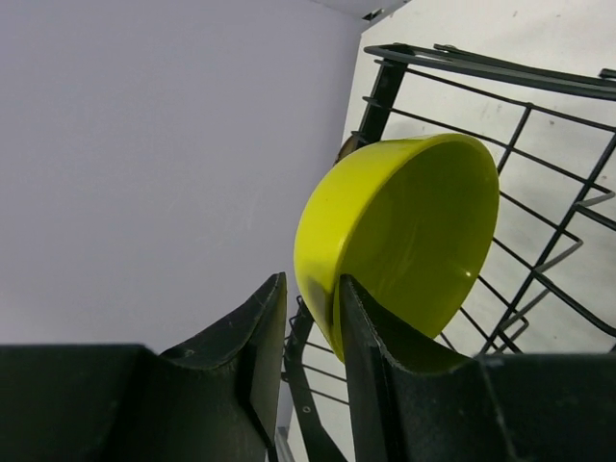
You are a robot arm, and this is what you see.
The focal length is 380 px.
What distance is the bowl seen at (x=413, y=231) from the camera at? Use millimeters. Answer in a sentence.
It's roughly 220 millimeters from the lens.

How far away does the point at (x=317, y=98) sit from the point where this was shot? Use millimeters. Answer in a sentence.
It's about 599 millimeters away.

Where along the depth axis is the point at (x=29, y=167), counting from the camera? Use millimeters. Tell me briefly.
Estimated at 494 millimeters.

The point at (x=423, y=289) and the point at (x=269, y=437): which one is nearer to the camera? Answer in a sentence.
The point at (x=269, y=437) is the nearer one.

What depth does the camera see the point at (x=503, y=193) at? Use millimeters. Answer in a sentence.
That's 297 millimeters.

